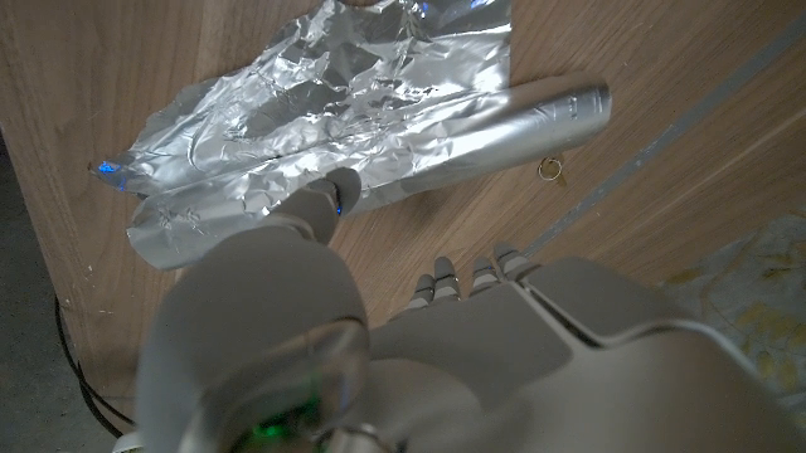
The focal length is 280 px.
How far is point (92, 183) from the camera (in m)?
0.230
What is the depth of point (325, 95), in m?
0.198
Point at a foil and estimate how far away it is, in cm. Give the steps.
Position in the image: (340, 113)
Endpoints: (103, 180), (509, 56)
Span in pixels = sqrt((509 - 103)**2 + (180 - 56)**2) = 425 px
True span ~ 31.0 cm
Depth = focal length * true span / span in pixels = 280 * 31.0 / 425 = 20.4 cm
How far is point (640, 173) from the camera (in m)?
0.279
